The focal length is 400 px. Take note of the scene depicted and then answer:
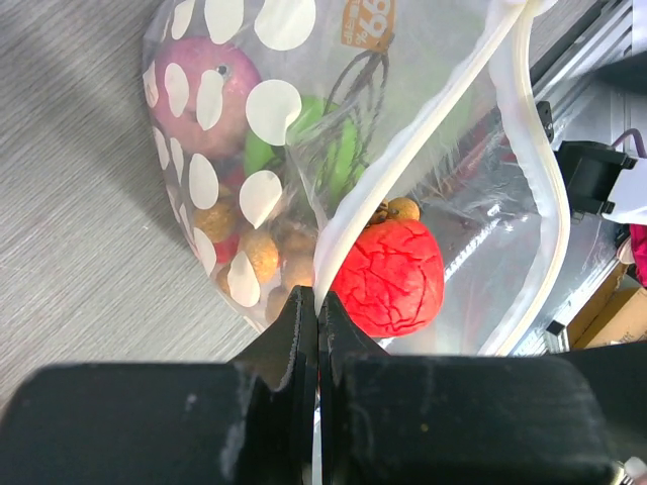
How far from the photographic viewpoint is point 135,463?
0.029m

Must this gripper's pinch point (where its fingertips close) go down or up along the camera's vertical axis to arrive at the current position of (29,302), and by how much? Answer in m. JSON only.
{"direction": "down", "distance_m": 0.024}

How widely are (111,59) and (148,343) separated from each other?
0.229 metres

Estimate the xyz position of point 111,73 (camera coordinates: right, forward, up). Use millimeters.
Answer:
(-142, 263, 115)

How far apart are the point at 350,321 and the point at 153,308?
0.283 metres

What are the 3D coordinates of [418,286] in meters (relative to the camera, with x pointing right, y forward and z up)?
(0.047, 0.201, -0.021)

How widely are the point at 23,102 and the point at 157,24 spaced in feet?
0.315

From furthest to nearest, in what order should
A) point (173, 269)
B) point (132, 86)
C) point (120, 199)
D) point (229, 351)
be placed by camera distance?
1. point (229, 351)
2. point (173, 269)
3. point (120, 199)
4. point (132, 86)

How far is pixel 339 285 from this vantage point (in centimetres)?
19.7

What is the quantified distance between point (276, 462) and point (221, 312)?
1.115ft

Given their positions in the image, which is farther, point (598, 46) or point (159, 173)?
point (598, 46)

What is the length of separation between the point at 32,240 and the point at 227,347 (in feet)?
0.641

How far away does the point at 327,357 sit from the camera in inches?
3.25

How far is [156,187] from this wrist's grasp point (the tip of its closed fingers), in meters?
0.210

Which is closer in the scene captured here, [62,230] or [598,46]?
[62,230]

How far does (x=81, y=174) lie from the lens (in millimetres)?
275

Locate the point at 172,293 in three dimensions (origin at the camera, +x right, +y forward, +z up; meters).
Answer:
(-0.132, 0.345, -0.042)

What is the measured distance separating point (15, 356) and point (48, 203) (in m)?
0.122

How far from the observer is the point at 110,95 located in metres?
0.267

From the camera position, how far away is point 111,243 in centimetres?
30.2

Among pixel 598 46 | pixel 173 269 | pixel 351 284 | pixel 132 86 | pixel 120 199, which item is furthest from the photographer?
pixel 598 46

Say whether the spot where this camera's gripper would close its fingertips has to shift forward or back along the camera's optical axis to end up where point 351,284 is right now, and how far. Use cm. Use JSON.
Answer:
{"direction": "forward", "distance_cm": 4.8}

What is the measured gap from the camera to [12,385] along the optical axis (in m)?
0.300

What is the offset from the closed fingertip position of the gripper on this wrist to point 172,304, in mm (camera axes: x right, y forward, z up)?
(-131, 199, -35)

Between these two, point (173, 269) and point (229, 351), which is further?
point (229, 351)

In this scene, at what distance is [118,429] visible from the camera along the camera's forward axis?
3.1cm

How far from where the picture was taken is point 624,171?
1.295 ft
